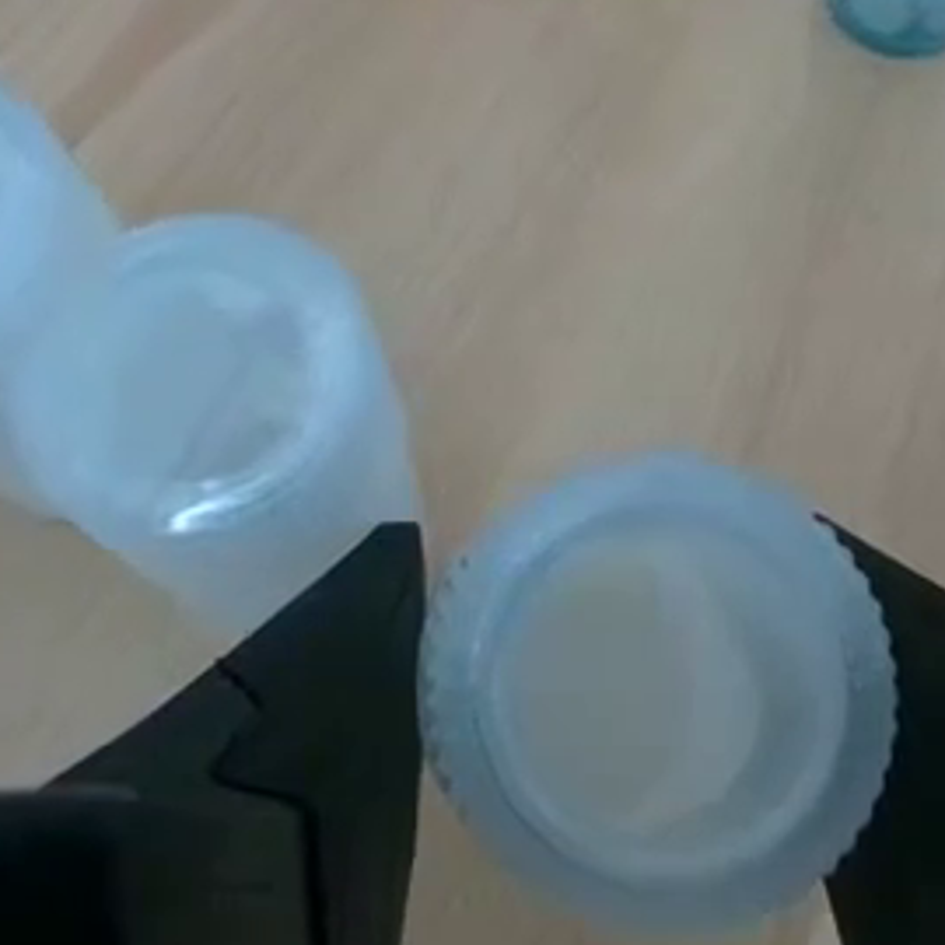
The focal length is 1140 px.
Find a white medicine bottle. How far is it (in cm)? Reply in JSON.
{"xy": [656, 677], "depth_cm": 7.3}
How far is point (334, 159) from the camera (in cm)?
16.9
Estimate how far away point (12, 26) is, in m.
0.177
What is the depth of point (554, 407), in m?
0.157
